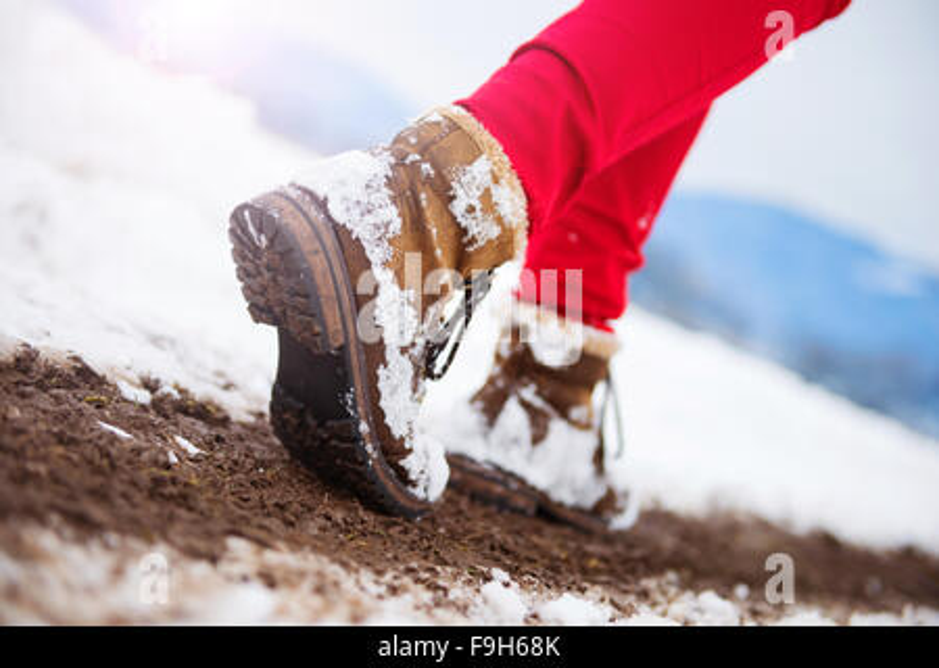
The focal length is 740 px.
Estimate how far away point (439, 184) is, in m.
0.437
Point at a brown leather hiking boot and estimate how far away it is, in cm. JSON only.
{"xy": [376, 297], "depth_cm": 42.8}
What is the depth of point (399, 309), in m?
0.440
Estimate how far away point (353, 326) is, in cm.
42.4
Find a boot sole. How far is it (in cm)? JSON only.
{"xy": [314, 347], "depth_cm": 42.5}
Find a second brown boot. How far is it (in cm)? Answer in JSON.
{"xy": [543, 424], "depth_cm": 63.2}
